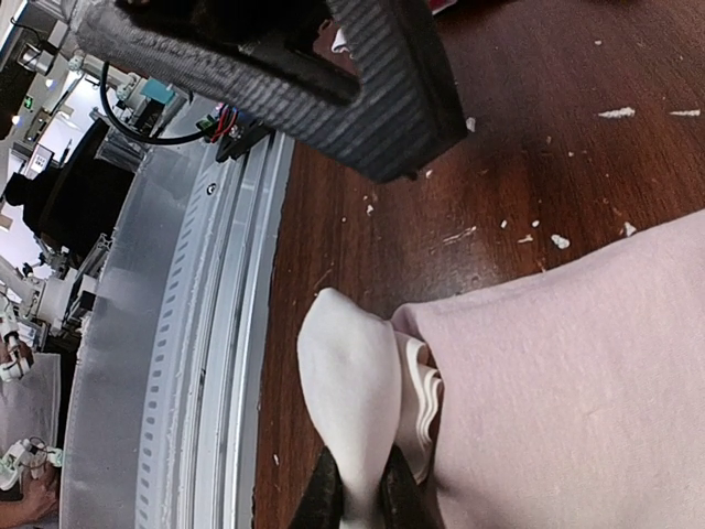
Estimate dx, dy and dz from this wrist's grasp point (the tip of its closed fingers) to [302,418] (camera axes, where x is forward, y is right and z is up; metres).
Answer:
(0.039, -0.022, -0.004)

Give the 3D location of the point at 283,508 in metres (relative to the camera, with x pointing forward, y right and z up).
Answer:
(0.119, -0.028, -0.093)

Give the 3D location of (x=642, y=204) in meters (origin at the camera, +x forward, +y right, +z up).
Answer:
(0.078, 0.075, 0.015)

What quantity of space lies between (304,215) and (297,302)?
0.045 metres

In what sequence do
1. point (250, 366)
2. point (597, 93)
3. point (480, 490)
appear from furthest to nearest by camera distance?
point (250, 366)
point (597, 93)
point (480, 490)

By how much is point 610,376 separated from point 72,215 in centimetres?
121.4

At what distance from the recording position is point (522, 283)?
0.305 feet

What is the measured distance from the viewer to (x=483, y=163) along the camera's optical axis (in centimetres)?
11.9

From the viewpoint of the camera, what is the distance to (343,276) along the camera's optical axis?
0.145m

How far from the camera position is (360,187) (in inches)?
6.20

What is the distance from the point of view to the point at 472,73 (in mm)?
138

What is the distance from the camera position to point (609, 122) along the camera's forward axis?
0.298 ft

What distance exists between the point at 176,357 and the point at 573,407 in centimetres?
21.8

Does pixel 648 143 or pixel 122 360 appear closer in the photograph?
pixel 648 143

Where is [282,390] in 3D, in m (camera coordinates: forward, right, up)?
(0.143, -0.030, -0.052)

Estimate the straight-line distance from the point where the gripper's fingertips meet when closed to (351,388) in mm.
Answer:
23

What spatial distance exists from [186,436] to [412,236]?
160 millimetres

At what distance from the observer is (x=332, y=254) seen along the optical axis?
0.153 meters

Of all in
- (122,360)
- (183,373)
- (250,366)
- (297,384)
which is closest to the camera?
(297,384)

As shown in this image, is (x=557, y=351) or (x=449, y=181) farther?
(x=449, y=181)

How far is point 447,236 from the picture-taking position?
119mm

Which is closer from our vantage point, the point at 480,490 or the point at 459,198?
the point at 480,490

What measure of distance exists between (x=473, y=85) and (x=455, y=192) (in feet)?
0.168

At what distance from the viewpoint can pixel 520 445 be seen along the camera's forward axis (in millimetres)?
69

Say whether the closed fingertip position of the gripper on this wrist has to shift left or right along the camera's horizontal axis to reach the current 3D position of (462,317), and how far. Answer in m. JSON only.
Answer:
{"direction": "right", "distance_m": 0.026}

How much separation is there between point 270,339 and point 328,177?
3.17 inches

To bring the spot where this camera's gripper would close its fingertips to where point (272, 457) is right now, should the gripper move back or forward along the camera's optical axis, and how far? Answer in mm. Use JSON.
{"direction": "forward", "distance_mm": 40}
